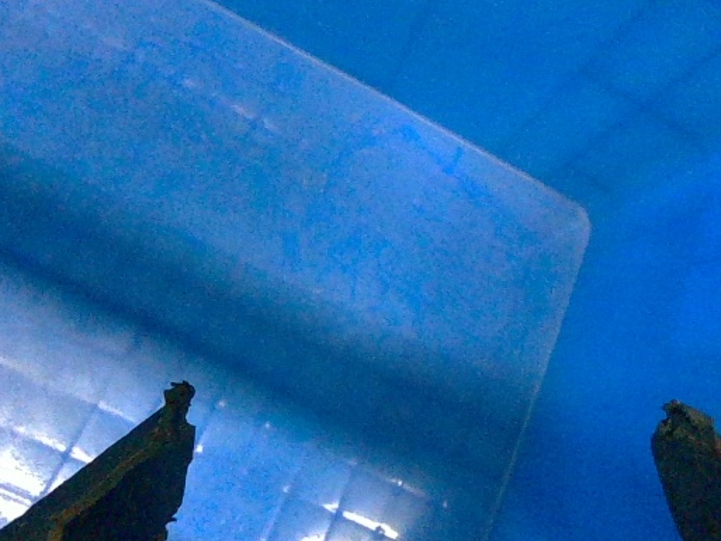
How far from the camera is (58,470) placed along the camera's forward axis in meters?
0.22

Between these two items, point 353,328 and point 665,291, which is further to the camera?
point 353,328

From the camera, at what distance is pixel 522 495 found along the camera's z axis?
238 mm

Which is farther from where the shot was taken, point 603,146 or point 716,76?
point 603,146

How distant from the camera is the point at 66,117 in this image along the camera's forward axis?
25.3cm

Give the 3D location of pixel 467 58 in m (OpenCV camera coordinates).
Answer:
(0.045, -0.089, 0.237)

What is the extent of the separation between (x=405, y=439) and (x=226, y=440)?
0.08 m

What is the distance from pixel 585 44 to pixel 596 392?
135mm

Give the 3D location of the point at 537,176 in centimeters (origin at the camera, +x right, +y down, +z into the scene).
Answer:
(9.0, -4.8, 28.6)

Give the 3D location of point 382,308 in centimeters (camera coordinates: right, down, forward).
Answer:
(1.0, 1.8, 26.1)

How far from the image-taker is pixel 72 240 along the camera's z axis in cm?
24.2

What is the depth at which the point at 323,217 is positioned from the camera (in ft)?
0.87

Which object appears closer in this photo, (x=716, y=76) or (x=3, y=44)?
(x=716, y=76)

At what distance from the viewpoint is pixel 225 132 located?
0.27 meters

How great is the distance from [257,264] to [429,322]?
84 mm

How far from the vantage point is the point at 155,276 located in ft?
0.80

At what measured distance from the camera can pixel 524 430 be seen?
0.849ft

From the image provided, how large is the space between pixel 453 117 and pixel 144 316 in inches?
6.71

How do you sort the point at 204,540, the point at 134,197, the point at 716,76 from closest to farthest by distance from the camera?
the point at 716,76, the point at 204,540, the point at 134,197

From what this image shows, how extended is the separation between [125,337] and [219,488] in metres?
0.07

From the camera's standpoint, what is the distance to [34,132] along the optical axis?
24.9cm

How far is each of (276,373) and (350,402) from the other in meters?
0.04

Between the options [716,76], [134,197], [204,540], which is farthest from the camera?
[134,197]
